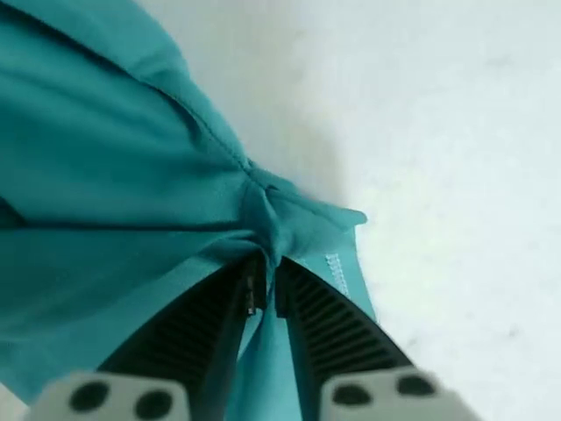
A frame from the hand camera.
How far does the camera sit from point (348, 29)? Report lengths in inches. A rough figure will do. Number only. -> 6
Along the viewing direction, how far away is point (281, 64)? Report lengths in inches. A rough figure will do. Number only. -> 6
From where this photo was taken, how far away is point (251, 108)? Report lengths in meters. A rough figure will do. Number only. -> 0.15
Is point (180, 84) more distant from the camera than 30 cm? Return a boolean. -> False
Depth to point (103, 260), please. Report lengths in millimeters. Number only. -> 147
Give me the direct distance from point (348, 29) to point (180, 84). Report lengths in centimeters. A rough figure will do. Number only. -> 6
